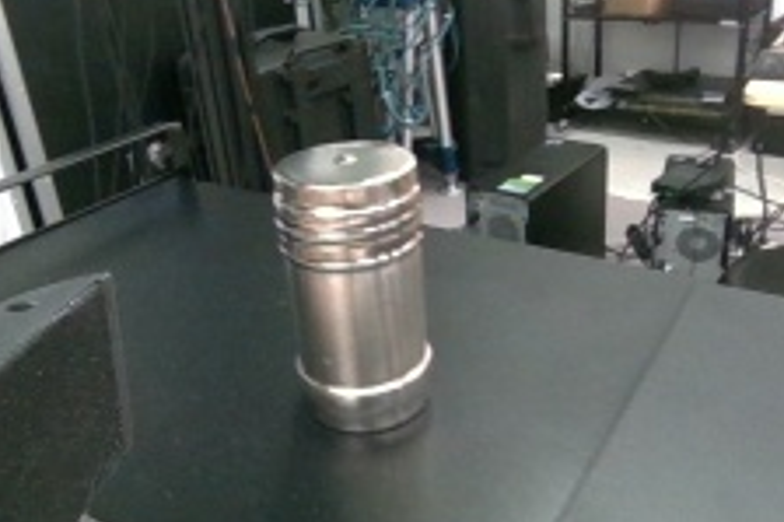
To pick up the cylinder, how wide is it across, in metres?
0.036 metres
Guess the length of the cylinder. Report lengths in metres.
0.087 metres
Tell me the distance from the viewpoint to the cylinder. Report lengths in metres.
0.209 metres
